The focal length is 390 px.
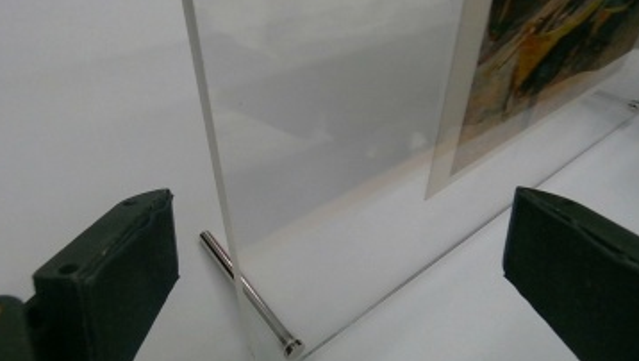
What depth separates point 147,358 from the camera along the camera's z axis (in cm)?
13.7

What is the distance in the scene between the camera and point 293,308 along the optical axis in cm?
15.9

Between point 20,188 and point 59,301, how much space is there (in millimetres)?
158

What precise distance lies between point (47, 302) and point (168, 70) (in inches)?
9.04

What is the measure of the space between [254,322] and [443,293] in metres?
0.08

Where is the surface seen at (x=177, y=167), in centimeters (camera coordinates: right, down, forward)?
(-7.5, -0.7, 20.1)

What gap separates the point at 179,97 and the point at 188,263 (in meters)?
0.12

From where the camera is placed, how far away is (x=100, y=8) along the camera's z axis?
30.4cm

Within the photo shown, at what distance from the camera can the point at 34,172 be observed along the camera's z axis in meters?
0.18

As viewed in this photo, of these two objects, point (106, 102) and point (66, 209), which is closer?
point (66, 209)

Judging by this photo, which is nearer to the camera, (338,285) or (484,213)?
(338,285)

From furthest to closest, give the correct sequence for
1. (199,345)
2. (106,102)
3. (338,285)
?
1. (106,102)
2. (338,285)
3. (199,345)

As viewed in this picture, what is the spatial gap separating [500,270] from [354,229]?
72 millimetres

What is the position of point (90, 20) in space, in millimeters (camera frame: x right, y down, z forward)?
(-177, -124, 289)

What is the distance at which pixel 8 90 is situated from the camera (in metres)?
0.22

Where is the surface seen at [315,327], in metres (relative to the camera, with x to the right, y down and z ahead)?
(-0.002, 0.059, 0.155)

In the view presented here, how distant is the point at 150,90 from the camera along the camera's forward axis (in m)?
0.24

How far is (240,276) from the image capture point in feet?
0.54

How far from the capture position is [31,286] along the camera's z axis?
0.15 metres

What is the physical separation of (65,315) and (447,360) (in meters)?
0.14

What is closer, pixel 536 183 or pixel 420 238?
pixel 420 238

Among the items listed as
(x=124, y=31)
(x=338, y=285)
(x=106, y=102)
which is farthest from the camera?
(x=124, y=31)

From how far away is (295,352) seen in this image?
14.6 centimetres
